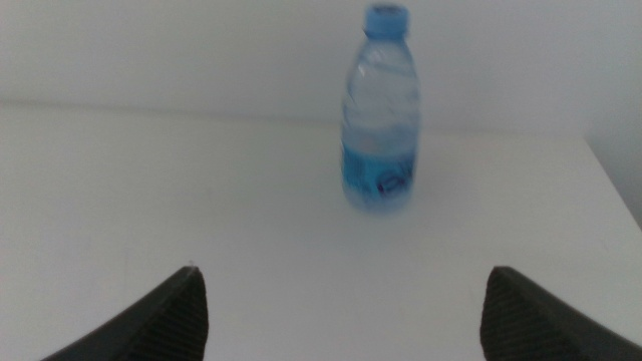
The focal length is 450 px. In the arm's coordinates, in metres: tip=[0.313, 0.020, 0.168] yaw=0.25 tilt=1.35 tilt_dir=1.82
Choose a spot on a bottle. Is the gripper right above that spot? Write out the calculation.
Bottle: at (382, 118)
Spot straight below the gripper: below the picture
Gap right in the picture: about 0.042 m
Gap up in the picture: about 0.247 m
Picture right, in the arm's axes = (cos(yaw), sin(yaw)) = (cos(0.25), sin(0.25)) = (0.969, 0.247)
Picture up, in the arm's axes = (-sin(yaw), cos(yaw)) = (-0.247, 0.969)
Move = gap right * picture right + gap up * picture up = 0.042 * (0.969, 0.247) + 0.247 * (-0.247, 0.969) = (-0.020, 0.250) m
New position = tip + move = (0.313, 0.020) + (-0.020, 0.250) = (0.293, 0.270) m
Distance to move = sqrt((-0.020)^2 + 0.250^2) = 0.251 m
Lined up (within 0.02 m)? 0.251 >= 0.02, so no
